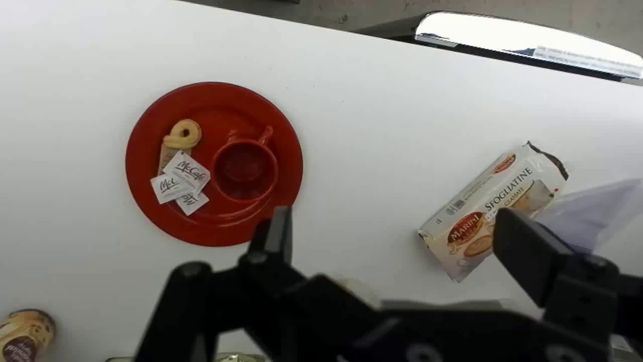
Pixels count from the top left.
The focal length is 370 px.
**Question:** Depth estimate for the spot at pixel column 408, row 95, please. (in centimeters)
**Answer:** 60.3 centimeters.

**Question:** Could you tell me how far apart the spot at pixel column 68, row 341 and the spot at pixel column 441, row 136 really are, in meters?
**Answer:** 0.716 meters.

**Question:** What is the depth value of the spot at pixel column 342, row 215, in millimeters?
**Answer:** 643 millimeters.

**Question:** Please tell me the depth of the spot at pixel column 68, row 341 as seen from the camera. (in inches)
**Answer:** 24.2 inches.

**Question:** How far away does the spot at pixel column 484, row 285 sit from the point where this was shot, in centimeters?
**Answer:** 73.5 centimeters.

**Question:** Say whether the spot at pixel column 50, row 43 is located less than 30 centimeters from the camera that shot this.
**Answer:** No.

